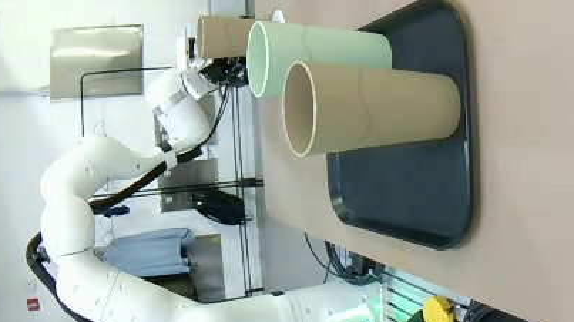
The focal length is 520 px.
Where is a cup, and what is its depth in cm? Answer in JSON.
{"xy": [338, 106], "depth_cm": 42.4}
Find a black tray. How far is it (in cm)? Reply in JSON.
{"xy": [408, 191], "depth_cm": 60.2}
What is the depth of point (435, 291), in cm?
83.2
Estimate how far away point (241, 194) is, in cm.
434.2
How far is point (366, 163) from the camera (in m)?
0.691
